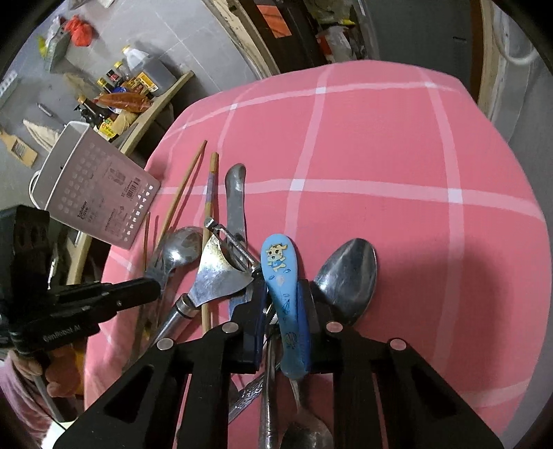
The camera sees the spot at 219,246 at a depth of 6 inches.
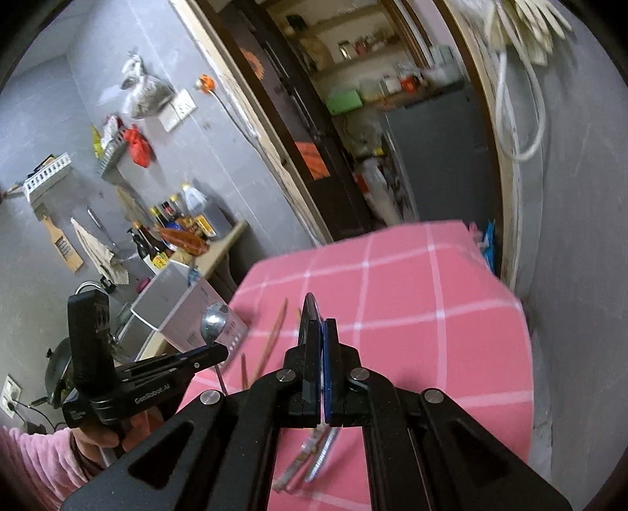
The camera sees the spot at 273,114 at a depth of 27 inches.
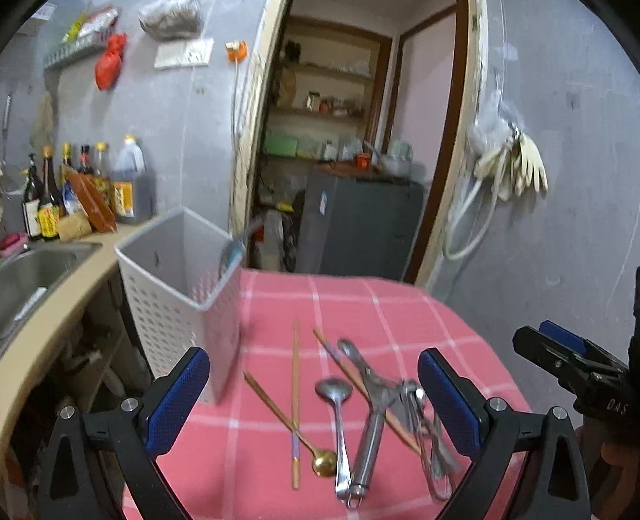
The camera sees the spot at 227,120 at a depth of 24 inches.
